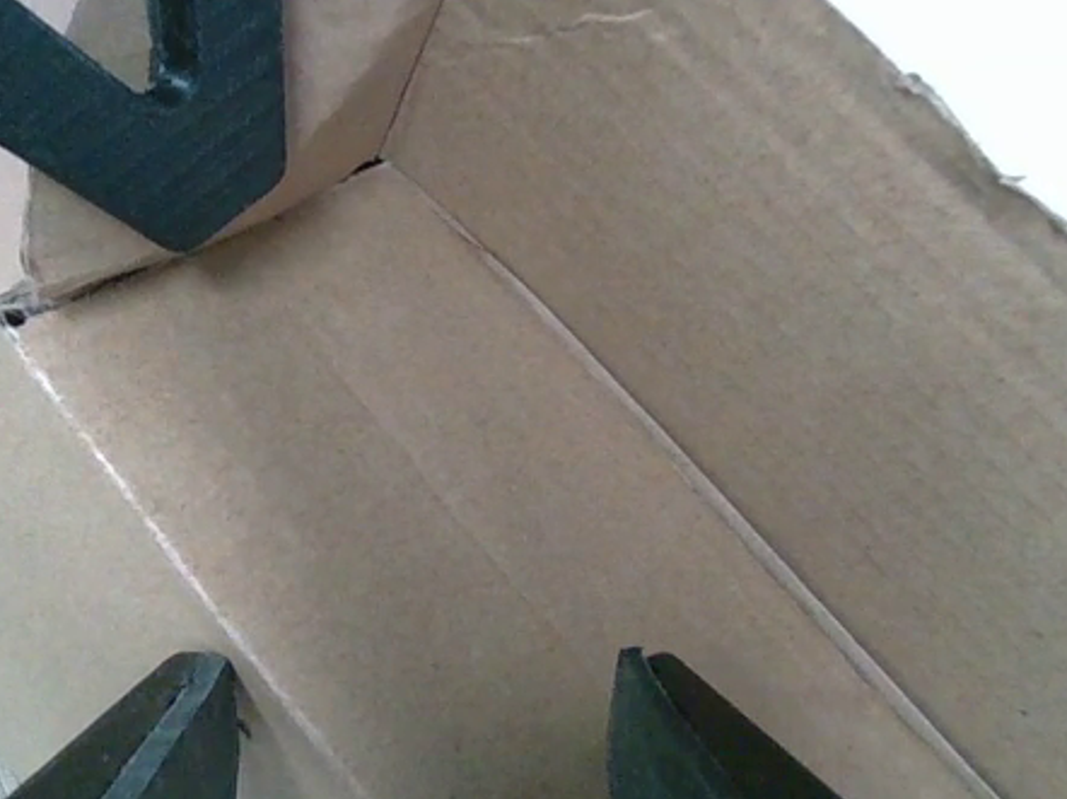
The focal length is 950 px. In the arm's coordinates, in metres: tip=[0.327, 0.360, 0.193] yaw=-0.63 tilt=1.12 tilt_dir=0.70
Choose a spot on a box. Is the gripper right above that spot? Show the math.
Box: pixel (677, 346)
Where the gripper would land: (421, 709)
Offset right in the picture ≈ 0.018 m
Offset up in the picture ≈ 0.034 m
Picture right, in the arm's axes = (cos(yaw), sin(yaw)) = (cos(-0.63), sin(-0.63)) = (0.808, -0.589)
Picture up, in the arm's axes = (-sin(yaw), cos(yaw)) = (0.589, 0.808)
Move = offset right × picture right + offset up × picture up = 0.018 × (0.808, -0.589) + 0.034 × (0.589, 0.808) = (0.035, 0.017) m
Target = tip + move = (0.327, 0.360) + (0.035, 0.017) = (0.362, 0.377) m
Length of the move = √(0.035² + 0.017²) = 0.039 m
Lined up (within 0.02 m)? 0.039 ≥ 0.02, so no
